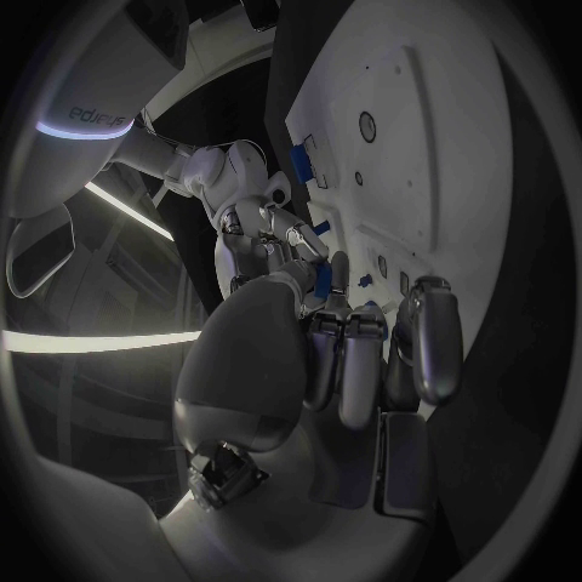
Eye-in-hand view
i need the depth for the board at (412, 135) approximately 6.9 centimeters
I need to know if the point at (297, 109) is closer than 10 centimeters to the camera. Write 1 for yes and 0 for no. 0
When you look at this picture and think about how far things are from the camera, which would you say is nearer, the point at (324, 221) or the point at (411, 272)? the point at (411, 272)
